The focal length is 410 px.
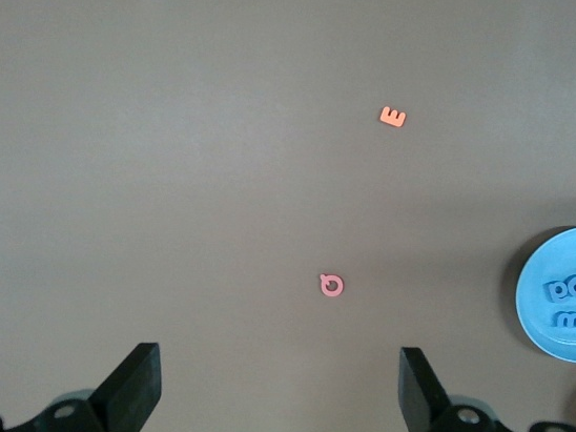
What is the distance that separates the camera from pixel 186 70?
59.6 centimetres

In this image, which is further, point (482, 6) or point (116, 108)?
point (116, 108)

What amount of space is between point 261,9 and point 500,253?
0.49 meters

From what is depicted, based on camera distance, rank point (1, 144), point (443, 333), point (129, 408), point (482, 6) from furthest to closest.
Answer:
point (1, 144) → point (443, 333) → point (482, 6) → point (129, 408)

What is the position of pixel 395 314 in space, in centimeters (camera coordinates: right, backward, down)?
(16.2, -60.7, 14.9)

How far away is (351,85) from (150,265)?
0.41 meters

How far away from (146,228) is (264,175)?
0.20 m

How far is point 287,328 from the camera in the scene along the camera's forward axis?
0.63 m

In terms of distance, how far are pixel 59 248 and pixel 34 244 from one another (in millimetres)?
43

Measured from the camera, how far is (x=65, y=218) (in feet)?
2.13

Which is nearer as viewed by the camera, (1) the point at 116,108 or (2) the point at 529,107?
(2) the point at 529,107

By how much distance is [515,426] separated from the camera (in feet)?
1.99

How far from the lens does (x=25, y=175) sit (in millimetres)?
647

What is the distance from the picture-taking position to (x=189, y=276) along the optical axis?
638 mm

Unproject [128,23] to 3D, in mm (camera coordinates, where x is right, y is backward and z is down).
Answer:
(-232, -597, -280)

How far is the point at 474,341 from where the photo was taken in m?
0.60

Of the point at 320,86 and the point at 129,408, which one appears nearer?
the point at 129,408

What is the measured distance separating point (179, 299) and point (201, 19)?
0.42 metres

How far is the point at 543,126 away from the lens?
546 millimetres

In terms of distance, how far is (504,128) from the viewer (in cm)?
55.3

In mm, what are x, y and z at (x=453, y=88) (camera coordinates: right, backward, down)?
(231, -554, -177)

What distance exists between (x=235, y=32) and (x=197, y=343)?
0.47 metres

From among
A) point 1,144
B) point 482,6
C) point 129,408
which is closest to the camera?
point 129,408
